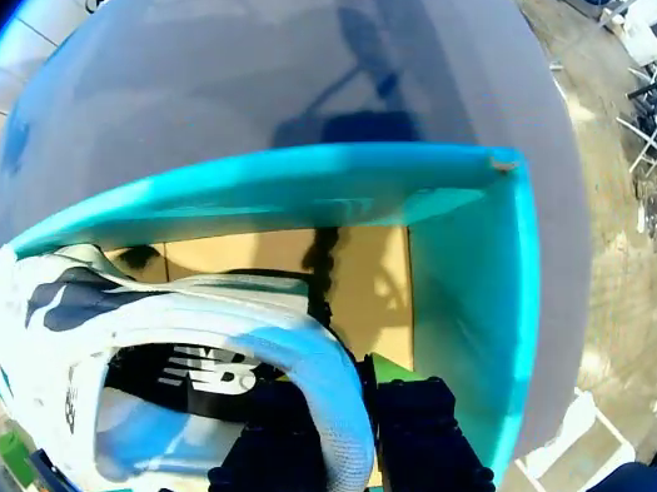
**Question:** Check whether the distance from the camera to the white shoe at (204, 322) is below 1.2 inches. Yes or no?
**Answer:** no

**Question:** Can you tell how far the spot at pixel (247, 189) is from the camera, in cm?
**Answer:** It's 7.6 centimeters away.

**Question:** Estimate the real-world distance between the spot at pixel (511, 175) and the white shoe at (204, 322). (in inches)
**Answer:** It comes to 4.1 inches.

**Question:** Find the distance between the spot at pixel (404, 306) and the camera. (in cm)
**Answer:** Approximately 19.8 centimeters.

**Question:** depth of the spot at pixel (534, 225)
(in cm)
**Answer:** Its depth is about 6.2 centimeters.

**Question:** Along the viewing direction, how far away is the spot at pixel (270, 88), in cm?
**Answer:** Looks like 20.9 centimeters.

